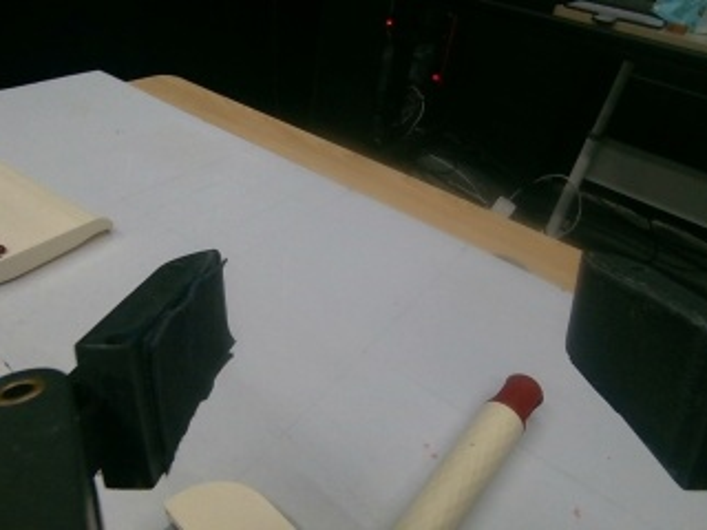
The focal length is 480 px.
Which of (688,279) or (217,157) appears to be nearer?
(217,157)

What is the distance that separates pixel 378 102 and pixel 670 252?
3.808ft

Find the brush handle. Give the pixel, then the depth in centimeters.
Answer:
[467, 464], 21.7 centimeters

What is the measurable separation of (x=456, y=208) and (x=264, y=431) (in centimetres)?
30.6

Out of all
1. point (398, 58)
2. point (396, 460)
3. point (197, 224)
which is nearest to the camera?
point (396, 460)

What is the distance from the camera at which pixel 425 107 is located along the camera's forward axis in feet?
6.165

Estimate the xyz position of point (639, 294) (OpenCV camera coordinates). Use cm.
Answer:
(4.9, 0.5, 8.2)

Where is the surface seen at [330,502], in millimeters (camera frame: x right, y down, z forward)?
(-10, 108, 217)

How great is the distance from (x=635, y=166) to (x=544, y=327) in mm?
1370

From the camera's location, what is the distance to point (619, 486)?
23.8cm

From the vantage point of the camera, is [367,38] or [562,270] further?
[367,38]

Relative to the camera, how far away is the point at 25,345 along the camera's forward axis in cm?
26.5

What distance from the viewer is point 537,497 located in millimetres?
230

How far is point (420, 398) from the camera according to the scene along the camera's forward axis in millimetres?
268

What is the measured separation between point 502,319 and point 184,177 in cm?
29.1

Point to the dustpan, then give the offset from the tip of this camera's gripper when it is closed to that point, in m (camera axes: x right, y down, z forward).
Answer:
(1, 217), offset (-0.267, -0.043, 0.238)

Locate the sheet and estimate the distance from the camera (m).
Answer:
[257, 199], 0.409 m

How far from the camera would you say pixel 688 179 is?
137.2cm

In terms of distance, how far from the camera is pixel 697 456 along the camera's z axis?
0.070 metres

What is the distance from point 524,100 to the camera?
1.629m
